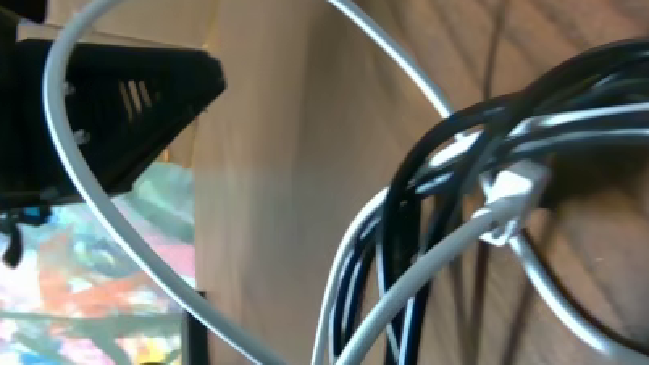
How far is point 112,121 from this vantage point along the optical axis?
0.223 metres

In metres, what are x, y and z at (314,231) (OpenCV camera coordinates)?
(-0.005, 0.024, 0.251)

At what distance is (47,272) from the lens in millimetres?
1110

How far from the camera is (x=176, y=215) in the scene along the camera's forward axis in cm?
105.8

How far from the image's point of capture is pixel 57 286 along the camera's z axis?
113.9 centimetres

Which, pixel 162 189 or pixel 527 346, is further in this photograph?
pixel 162 189

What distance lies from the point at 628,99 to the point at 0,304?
1.353 m

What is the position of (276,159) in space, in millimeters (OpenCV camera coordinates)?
(-31, -14, 335)

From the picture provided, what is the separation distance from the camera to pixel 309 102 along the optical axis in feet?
0.912

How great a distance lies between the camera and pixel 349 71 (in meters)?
0.229

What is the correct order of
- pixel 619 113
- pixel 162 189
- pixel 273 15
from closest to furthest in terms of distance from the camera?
pixel 619 113, pixel 273 15, pixel 162 189

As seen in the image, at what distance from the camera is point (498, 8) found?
13.5 cm

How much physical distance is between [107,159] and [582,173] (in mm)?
186

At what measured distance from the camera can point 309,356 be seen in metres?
0.237

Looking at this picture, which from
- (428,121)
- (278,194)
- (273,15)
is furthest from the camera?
(273,15)

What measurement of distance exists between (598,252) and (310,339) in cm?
16.5

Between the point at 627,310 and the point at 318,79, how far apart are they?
0.653 feet

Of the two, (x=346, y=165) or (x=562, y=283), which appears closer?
(x=562, y=283)

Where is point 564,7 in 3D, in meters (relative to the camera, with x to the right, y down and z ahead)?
(0.049, -0.036, 0.114)

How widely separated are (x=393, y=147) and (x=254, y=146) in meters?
0.238

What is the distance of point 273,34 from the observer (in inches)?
14.78

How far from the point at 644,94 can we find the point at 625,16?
0.063 ft

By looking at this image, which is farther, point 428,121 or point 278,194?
point 278,194
